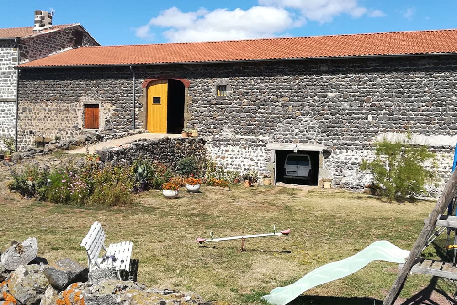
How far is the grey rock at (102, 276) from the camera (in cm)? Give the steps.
Opposite edges: (88, 277), (116, 272)
Real size ≈ 34.7 cm
Apparent size = √((116 - 88)² + (277 - 272)²) = 28 px
Focal length ≈ 400 px
Depth = focal length · real size / apparent size = 400 · 34.7 / 28 = 495.7 cm
